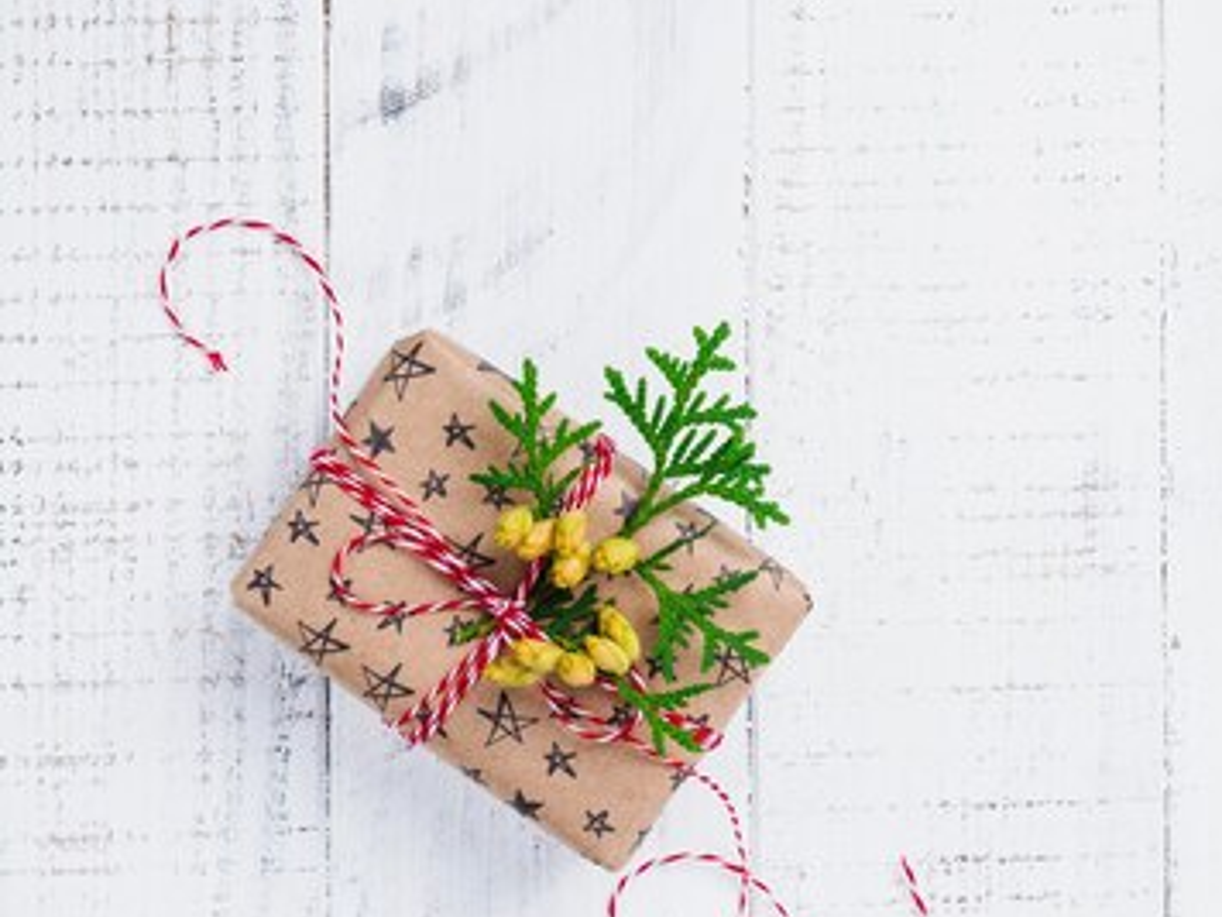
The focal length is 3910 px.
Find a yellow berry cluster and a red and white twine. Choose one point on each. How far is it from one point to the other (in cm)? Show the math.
Yellow berry cluster: at (568, 575), depth: about 105.5 cm
Red and white twine: at (516, 623), depth: about 105.7 cm
Offset in the image plane: about 1.9 cm
Depth offset = 105.7 - 105.5 = 0.2 cm
Total distance = sqrt(offset in the image plane^2 + depth offset^2) = sqrt(1.9^2 + 0.2^2) = 1.9 cm
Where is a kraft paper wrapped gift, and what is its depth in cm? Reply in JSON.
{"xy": [413, 654], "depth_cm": 106.8}
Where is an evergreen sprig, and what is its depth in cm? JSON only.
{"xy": [592, 564], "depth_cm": 106.3}
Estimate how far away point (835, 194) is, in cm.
113.4
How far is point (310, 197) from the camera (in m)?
1.124
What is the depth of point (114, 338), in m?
1.119
